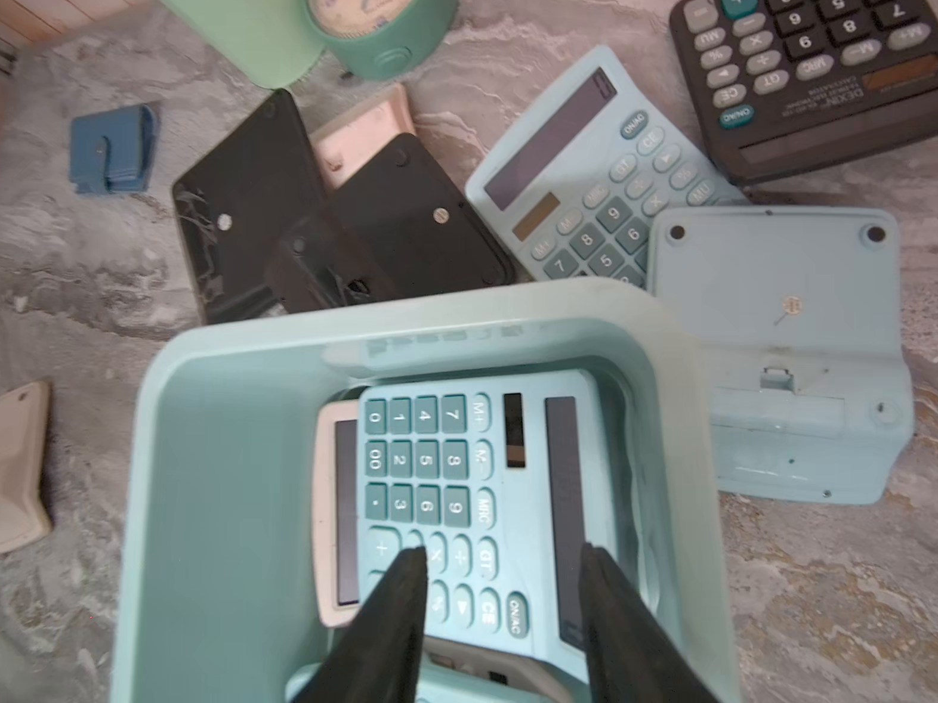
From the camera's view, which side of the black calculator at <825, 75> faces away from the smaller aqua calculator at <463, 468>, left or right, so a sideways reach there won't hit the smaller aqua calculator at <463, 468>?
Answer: right
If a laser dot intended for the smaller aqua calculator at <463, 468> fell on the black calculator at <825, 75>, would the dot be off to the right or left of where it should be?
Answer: right
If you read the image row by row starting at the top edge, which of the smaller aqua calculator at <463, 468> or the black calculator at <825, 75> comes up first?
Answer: the black calculator
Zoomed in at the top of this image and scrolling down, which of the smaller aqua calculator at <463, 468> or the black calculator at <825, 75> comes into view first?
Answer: the black calculator
